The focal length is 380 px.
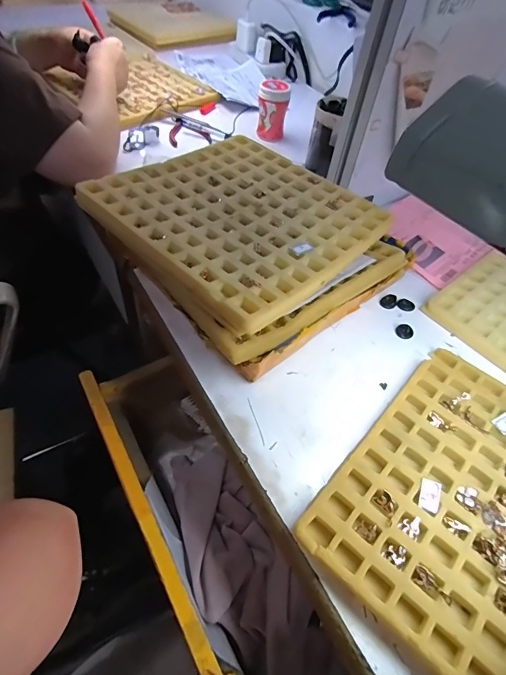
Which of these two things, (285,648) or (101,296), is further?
(101,296)

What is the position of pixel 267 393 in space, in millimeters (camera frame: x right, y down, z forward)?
(15, 55, 377)

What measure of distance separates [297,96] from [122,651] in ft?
3.412

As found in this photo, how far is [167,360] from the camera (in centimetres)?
48.0

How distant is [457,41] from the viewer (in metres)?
0.444

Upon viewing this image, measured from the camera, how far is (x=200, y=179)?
467mm

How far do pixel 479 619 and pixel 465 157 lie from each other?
29.9 centimetres

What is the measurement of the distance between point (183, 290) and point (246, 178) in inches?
8.06

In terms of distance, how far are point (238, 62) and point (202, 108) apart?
0.932 ft

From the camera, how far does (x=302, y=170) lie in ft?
1.636

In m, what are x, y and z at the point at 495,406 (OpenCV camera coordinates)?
(0.236, 0.067, 0.374)

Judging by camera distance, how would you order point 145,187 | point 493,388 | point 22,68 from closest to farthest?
point 493,388 → point 145,187 → point 22,68

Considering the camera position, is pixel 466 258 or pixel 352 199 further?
pixel 466 258

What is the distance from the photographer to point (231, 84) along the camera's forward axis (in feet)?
2.819

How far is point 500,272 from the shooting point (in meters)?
0.500

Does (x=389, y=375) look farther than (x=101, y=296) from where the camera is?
No

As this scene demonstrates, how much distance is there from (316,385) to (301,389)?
1.8 centimetres

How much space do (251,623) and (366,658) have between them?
4.77 inches

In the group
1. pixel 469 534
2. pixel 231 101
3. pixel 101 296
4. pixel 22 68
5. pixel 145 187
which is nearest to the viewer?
pixel 469 534

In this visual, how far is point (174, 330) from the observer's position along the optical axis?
40.7 cm

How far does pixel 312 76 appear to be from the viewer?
0.901 meters

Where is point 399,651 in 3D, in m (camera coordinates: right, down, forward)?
(0.101, 0.216, 0.264)

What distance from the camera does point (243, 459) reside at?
1.100 feet
